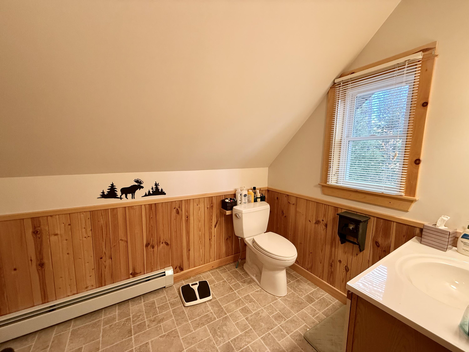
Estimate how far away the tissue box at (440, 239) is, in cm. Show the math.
Opposite edges: (422, 233), (455, 241)
Physical size ≈ 21.6 cm
Size in the image = √((455 − 422)² + (241 − 233)²) = 34 px
Focal length ≈ 190 px
Distance = focal length × physical size / size in the image = 190 × 21.6 / 34 = 120.7 cm
